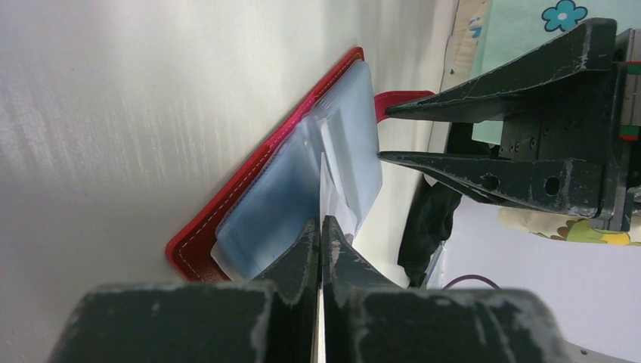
The camera sees point x=134, y=41 at a depth of 0.087 m.
As far as I can tell, point x=99, y=179 is 0.084 m from the camera.
For point x=180, y=90 versus point x=326, y=100, the deeper object is point x=326, y=100.
Measured from the camera, point x=329, y=163 is 0.164 m away.
The camera sees point x=559, y=81 at a depth of 0.142 m.
